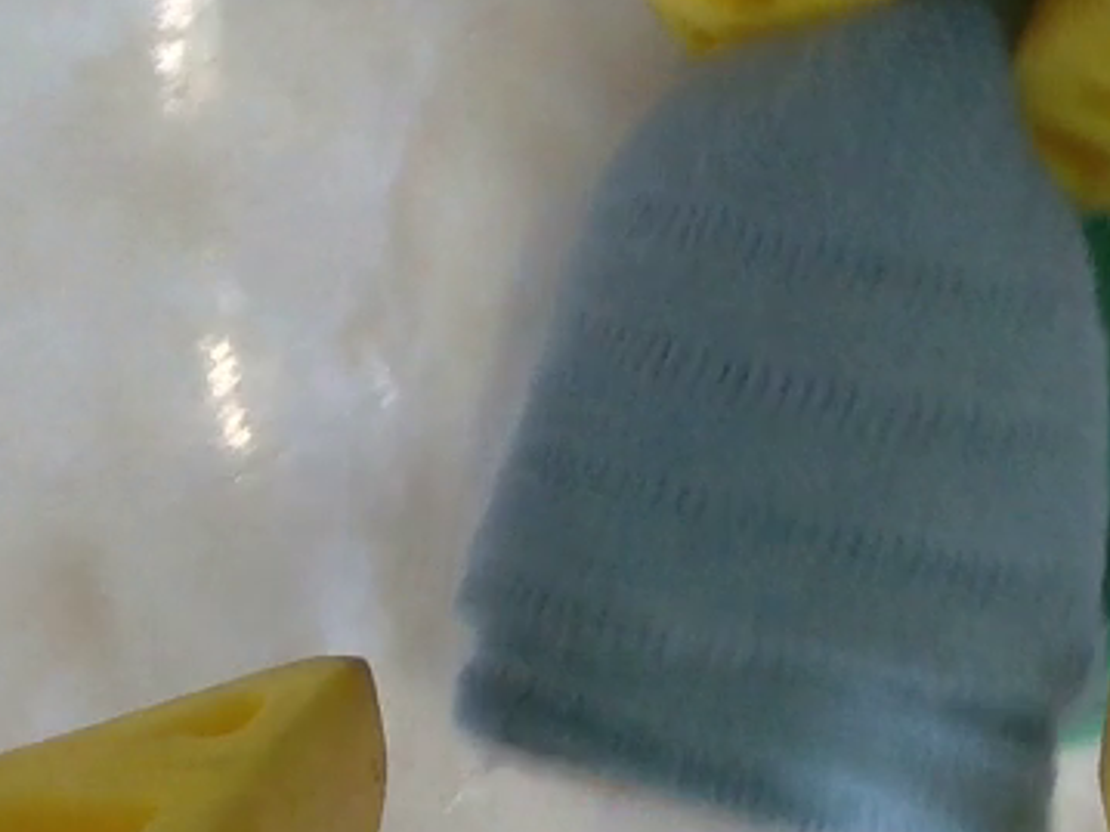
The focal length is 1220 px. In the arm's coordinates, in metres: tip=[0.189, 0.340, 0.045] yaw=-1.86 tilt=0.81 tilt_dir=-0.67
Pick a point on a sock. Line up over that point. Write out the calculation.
Sock: at (814, 434)
Going straight down, the gripper lands at: (744, 720)
Gap right in the picture ≈ 0.003 m
Gap up in the picture ≈ 0.022 m
Picture right, in the arm's axes = (cos(yaw), sin(yaw)) = (cos(-1.86), sin(-1.86)) = (-0.285, -0.958)
Picture up, in the arm's axes = (-sin(yaw), cos(yaw)) = (0.958, -0.285)
Move = gap right × picture right + gap up × picture up = 0.003 × (-0.285, -0.958) + 0.022 × (0.958, -0.285) = (0.020, -0.009) m
Target = tip + move = (0.189, 0.340) + (0.020, -0.009) = (0.209, 0.331) m
Distance to move = √(0.020² + (-0.009)²) = 0.022 m
Already lined up (within 0.02 m)? 0.022 ≥ 0.02, so no
